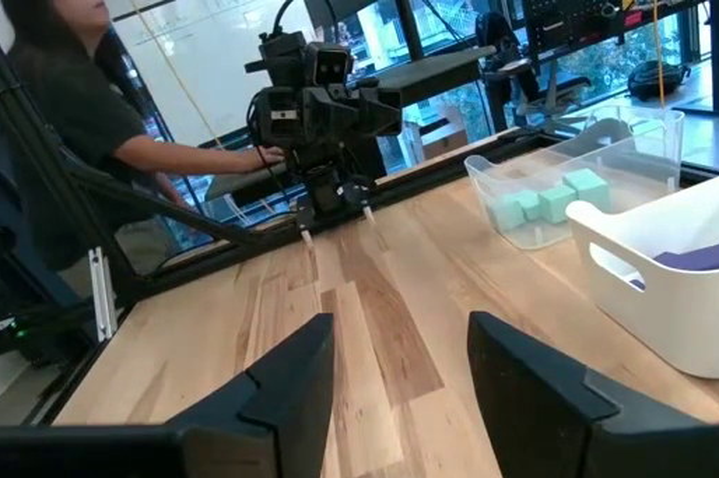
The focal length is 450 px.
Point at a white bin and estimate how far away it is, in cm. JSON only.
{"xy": [716, 319], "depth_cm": 24.0}
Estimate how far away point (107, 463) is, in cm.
3.6
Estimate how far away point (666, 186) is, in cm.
45.6
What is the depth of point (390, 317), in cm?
44.5
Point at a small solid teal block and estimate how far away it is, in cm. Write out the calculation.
Pixel: (558, 196)
Edge pixels: (545, 220), (563, 185)
Apparent span = √((563 − 545)² + (220 − 185)²) = 39 px
Physical span ≈ 3.7 cm
Depth = focal length × physical span / apparent span = 450 × 3.7 / 39 = 42.7 cm
